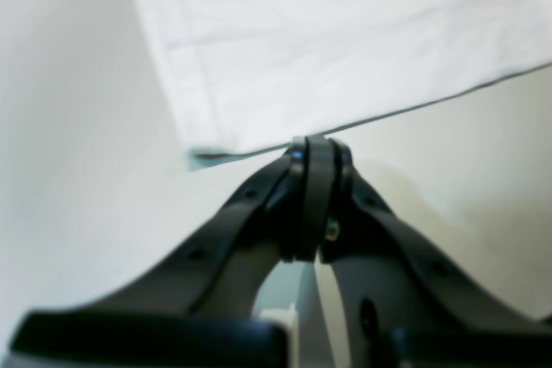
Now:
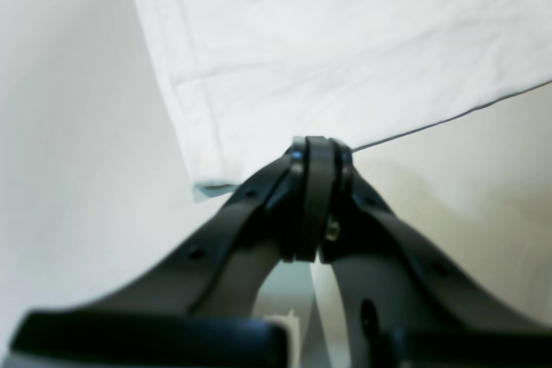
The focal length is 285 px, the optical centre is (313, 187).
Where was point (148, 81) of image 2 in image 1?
[144, 45]
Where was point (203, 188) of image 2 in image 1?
[198, 157]
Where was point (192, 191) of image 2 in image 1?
[187, 159]
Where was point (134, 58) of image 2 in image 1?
[130, 22]
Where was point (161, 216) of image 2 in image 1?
[152, 181]
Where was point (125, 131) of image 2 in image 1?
[118, 95]
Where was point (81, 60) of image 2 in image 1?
[76, 21]
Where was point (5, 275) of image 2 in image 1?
out of view
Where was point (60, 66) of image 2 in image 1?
[54, 26]
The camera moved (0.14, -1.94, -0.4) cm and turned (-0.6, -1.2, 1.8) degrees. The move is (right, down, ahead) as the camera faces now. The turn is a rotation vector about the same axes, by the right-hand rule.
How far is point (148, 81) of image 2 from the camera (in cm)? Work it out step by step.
Match in image 1: (144, 45)
Lens distortion: small
Without the rotation = (144, 45) rotated by (0.6, 1.2, -1.8) degrees = (147, 48)
Shift in y = 48 − 81 = -33 px
Pixels from centre = 48 − 187 = -139 px
Depth = (focal length × move down − pixels from centre × move ahead) / shift = (285 × (-1.94) − (-139) × (-0.4)) / (-33) = (-552.9 − 55.6) / (-33) = -608.5 / (-33) = 18.4 cm
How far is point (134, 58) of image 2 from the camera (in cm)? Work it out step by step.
Match in image 1: (130, 22)
Lens distortion: small
Without the rotation = (130, 22) rotated by (0.6, 1.2, -1.8) degrees = (132, 26)
Shift in y = 26 − 58 = -32 px
Pixels from centre = 26 − 187 = -161 px
Depth = (focal length × move down − pixels from centre × move ahead) / shift = (285 × (-1.94) − (-161) × (-0.4)) / (-32) = (-552.9 − 64.4) / (-32) = -617.3 / (-32) = 19.3 cm
